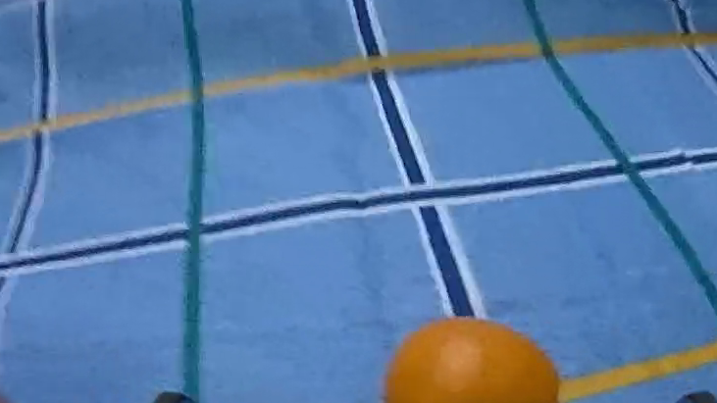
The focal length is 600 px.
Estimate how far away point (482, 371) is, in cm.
12.5
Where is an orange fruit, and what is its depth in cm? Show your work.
Pixel: (469, 387)
Edges: (384, 394), (558, 394)
Span in pixels = 558 - 384 = 174 px
Actual span: about 3.9 cm
Distance = focal length * actual span / span in pixels = 600 * 3.9 / 174 = 13.4 cm
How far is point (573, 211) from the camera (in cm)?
19.8
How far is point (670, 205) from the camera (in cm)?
20.0
